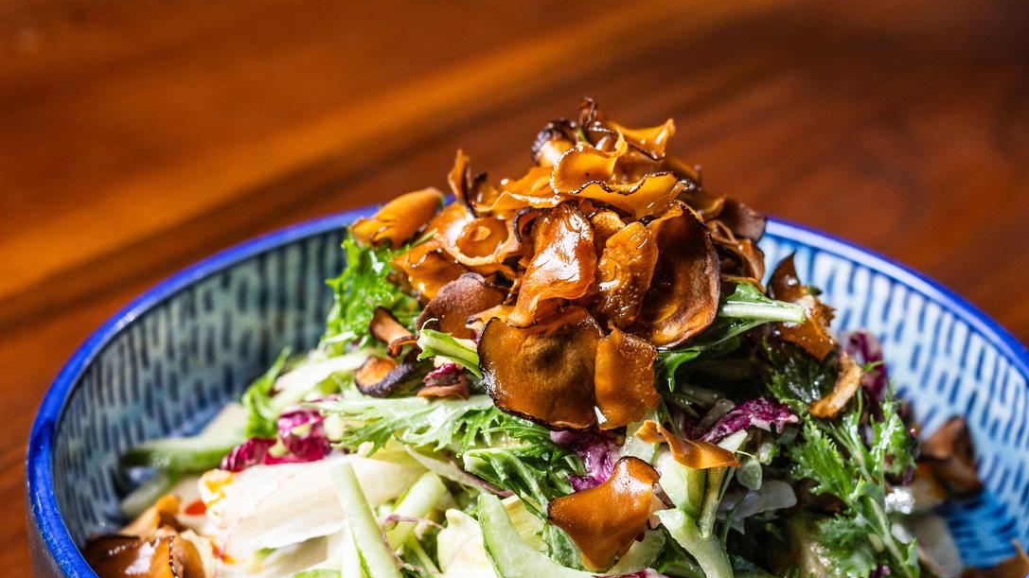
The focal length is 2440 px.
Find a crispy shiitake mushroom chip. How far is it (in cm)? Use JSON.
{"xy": [543, 368], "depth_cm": 47.5}
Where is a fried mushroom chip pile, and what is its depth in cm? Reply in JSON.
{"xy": [574, 268], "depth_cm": 47.3}
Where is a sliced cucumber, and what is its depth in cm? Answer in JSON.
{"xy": [538, 569], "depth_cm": 47.7}
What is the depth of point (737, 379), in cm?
50.7
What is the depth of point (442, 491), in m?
0.505
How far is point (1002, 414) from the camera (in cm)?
56.8
